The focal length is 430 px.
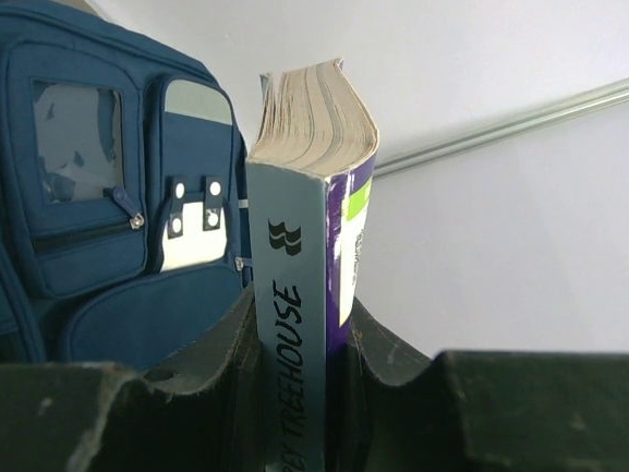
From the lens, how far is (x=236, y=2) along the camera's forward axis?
0.548 meters

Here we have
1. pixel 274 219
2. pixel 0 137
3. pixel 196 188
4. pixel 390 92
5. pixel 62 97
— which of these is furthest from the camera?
pixel 390 92

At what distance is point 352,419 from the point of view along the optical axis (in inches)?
3.18

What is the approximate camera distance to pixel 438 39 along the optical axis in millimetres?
652

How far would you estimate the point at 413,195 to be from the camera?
90.1 cm

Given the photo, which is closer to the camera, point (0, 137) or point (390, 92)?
point (0, 137)

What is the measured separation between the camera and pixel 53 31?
0.919 ft

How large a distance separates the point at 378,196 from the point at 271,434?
2.766 feet

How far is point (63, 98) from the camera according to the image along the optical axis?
0.284 metres

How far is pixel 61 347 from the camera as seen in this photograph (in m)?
0.270

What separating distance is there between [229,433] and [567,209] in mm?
866

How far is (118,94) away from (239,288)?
0.242 m

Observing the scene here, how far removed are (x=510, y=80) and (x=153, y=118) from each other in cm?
64.2

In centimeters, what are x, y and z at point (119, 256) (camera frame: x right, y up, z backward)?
(-15.2, -1.6, -32.9)

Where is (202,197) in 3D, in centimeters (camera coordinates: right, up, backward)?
(-11.5, 3.9, -43.7)

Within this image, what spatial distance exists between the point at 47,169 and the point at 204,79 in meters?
0.210

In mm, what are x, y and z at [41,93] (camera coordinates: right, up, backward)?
(-172, 90, -267)

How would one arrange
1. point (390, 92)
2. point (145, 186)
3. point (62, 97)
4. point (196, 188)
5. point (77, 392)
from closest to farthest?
point (77, 392) → point (62, 97) → point (145, 186) → point (196, 188) → point (390, 92)

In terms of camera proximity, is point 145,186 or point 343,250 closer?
point 343,250

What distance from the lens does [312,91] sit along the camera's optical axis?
10.0 cm

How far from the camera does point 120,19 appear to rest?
1.764 ft

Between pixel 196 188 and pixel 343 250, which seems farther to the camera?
pixel 196 188

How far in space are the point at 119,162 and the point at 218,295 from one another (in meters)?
0.174
